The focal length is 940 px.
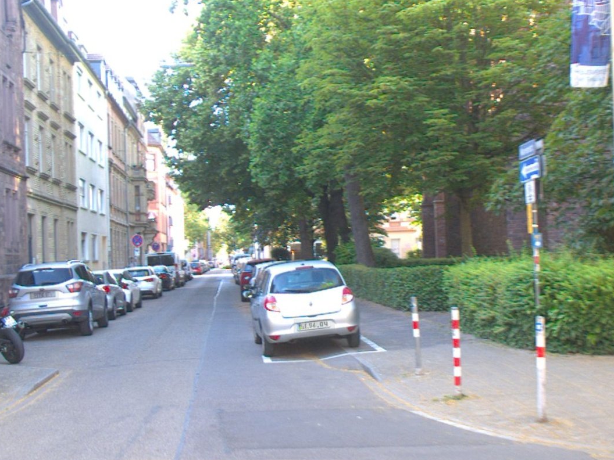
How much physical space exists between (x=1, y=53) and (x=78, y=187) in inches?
601

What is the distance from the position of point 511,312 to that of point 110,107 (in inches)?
2068

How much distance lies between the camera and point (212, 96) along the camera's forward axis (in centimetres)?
4675

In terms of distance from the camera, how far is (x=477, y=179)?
24088 millimetres

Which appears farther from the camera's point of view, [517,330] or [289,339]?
[289,339]

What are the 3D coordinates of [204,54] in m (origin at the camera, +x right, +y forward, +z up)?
(-4.44, 41.27, 7.30)

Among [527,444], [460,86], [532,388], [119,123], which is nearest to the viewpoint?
[527,444]

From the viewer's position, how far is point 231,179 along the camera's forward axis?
53334 mm

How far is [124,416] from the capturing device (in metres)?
9.69

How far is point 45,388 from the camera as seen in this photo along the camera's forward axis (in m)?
12.7

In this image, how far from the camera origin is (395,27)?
22.6m

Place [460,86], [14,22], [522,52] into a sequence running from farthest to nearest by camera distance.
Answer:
[14,22] > [460,86] > [522,52]

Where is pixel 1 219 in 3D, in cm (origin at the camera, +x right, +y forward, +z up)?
(-1010, 3140, 33)

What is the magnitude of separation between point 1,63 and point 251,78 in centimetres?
847

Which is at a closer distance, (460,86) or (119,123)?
(460,86)

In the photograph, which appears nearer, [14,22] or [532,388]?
[532,388]

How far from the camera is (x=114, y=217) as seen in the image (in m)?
61.4

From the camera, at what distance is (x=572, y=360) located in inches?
473

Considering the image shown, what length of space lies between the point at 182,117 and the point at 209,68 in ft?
36.9

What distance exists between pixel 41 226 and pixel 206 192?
16662mm

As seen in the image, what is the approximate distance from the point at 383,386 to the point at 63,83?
3688 centimetres

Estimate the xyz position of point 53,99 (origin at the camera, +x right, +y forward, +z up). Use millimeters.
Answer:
(-11615, 43427, 5726)

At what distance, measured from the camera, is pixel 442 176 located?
78.8ft
